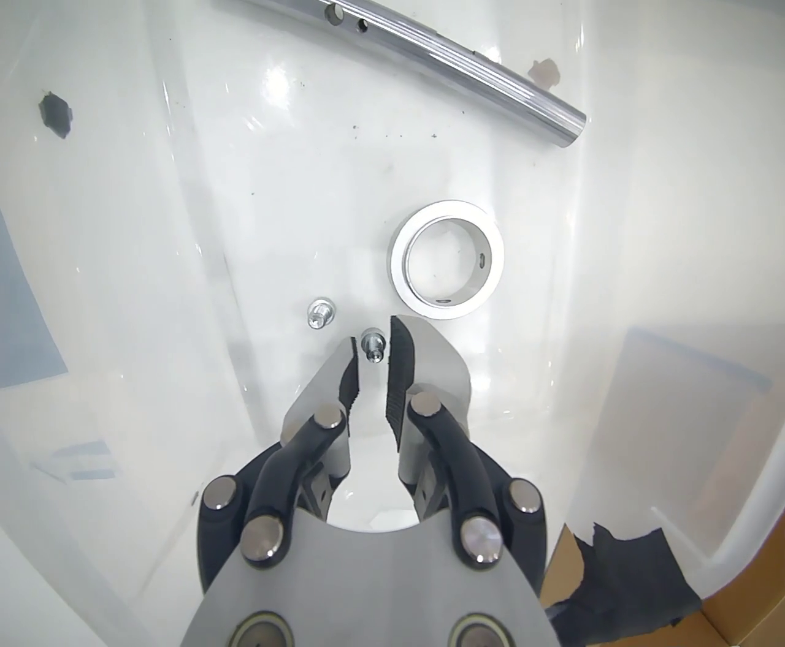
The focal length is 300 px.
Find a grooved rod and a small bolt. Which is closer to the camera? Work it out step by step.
Grooved rod: at (441, 55), depth ≈ 10.0 cm
Small bolt: at (372, 348), depth ≈ 14.6 cm
Compare the depths: 10.0 < 14.6
Closer: grooved rod
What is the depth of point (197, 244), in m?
0.128
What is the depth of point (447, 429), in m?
0.081
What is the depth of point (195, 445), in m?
0.163
